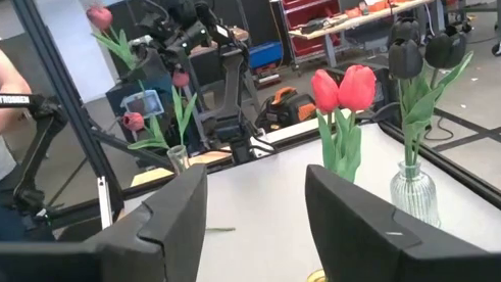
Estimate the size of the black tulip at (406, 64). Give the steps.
True size ≈ 4.1 cm
Edges: (406, 41), (406, 78)
Size in the image = 78 - 41 = 37 px
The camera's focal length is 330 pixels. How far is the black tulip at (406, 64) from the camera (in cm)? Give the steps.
Depth = focal length · true size / size in the image = 330 · 4.1 / 37 = 36.6 cm
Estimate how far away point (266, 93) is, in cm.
407.2
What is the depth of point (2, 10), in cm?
475.4
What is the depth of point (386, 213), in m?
0.07
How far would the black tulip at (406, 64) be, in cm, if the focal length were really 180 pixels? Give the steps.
Depth = focal length · true size / size in the image = 180 · 4.1 / 37 = 19.9 cm
